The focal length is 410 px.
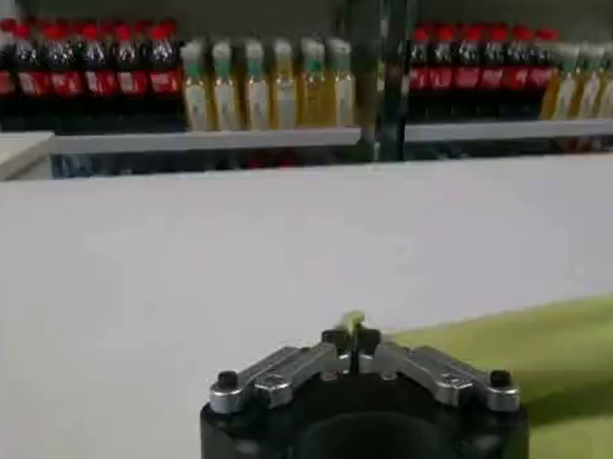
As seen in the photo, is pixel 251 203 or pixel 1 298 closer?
pixel 1 298

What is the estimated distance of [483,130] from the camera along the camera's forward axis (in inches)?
43.25

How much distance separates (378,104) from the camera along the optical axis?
0.970m

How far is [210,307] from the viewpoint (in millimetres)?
293

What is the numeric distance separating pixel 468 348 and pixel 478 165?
405mm

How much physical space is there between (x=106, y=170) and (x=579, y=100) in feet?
4.483

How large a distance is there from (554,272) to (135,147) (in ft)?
3.140

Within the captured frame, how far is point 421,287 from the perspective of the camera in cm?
31.2

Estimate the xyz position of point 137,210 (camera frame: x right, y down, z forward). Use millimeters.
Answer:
(-179, -20, 447)

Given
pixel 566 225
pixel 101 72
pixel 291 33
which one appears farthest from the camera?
pixel 291 33

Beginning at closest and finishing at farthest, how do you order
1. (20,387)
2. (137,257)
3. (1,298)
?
1. (20,387)
2. (1,298)
3. (137,257)

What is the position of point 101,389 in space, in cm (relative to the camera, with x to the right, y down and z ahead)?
(-11.2, 8.8, 22.8)

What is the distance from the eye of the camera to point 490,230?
1.311ft

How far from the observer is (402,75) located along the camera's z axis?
3.085 feet

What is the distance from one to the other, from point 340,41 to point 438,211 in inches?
30.36

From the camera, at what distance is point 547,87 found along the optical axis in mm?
1115

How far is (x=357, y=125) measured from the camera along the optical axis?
107.5cm

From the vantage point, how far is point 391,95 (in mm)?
955

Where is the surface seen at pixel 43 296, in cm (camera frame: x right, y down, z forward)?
(-19.2, 4.9, 30.7)

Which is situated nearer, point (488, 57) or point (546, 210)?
point (546, 210)

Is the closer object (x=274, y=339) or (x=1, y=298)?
(x=274, y=339)

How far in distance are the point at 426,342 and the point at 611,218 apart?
31.4 cm

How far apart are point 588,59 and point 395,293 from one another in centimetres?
117.4
